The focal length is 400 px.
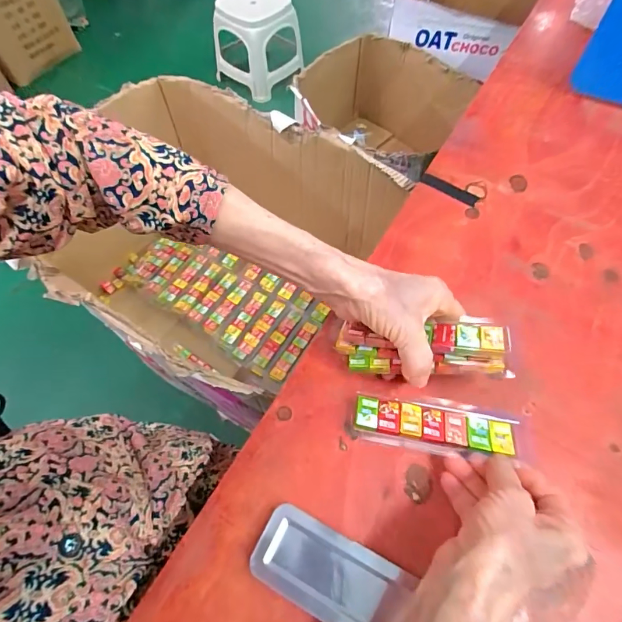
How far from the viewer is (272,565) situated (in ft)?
0.82

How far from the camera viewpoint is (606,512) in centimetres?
28.8

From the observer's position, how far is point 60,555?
275 millimetres

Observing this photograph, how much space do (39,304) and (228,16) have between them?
1.34 metres

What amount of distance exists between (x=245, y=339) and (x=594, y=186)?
1.835ft

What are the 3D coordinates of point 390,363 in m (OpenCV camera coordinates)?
(0.064, 0.042, 0.316)

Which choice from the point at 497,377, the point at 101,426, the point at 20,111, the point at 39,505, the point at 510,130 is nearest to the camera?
the point at 20,111

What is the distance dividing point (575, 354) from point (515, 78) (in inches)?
16.85

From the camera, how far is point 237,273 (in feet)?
2.64

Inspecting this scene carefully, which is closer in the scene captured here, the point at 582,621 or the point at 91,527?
the point at 582,621

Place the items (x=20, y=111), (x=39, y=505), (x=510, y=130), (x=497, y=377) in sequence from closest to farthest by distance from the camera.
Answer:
1. (x=20, y=111)
2. (x=39, y=505)
3. (x=497, y=377)
4. (x=510, y=130)

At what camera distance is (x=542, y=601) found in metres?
0.26

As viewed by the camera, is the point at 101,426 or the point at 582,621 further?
the point at 101,426

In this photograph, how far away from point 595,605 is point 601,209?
37.9 centimetres

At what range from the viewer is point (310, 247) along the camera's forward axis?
278mm

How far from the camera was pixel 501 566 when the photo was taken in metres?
0.20

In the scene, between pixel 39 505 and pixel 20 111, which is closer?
pixel 20 111

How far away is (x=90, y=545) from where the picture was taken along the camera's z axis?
0.29 m

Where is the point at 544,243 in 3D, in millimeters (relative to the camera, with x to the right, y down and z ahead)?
(244, -70, 413)

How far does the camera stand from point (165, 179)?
275mm

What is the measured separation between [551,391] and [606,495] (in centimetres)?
8.2

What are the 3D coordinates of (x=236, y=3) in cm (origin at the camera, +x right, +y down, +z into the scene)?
(-29.4, -121.0, 155.3)

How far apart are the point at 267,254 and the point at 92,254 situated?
2.246ft
